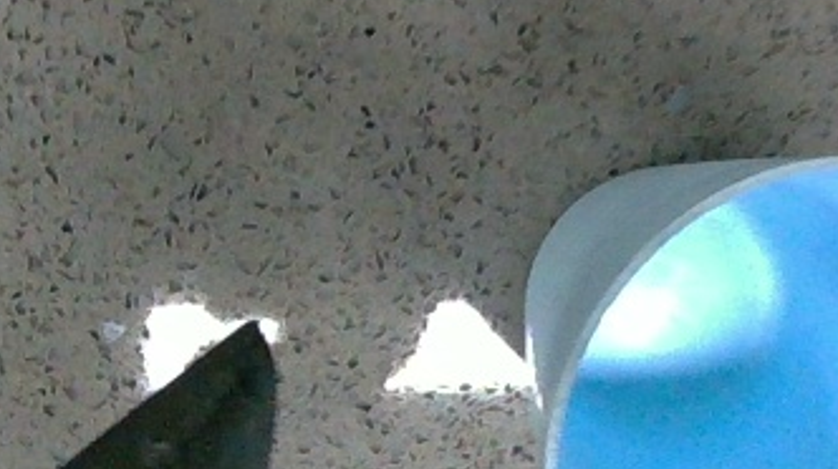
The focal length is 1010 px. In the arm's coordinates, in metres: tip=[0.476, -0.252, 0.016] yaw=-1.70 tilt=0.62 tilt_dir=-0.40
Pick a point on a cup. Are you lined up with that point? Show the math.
Cup: at (798, 445)
Where the gripper would land if lowered vertically: (499, 306)
Error right in the image ≈ 0.050 m
Error up in the image ≈ -0.023 m
Image right, in the arm's axes = (cos(yaw), sin(yaw)) = (cos(-1.70), sin(-1.70)) = (-0.129, -0.992)
Image up, in the arm's axes = (-sin(yaw), cos(yaw)) = (0.992, -0.129)
Move = error right × image right + error up × image up = 0.050 × (-0.129, -0.992) + (-0.023) × (0.992, -0.129) = (-0.029, -0.047) m
Target = tip + move = (0.476, -0.252) + (-0.029, -0.047) = (0.447, -0.299) m
Length of the move = √((-0.029)² + (-0.047)²) = 0.055 m
Lined up (within 0.02 m)? 0.055 ≥ 0.02, so no
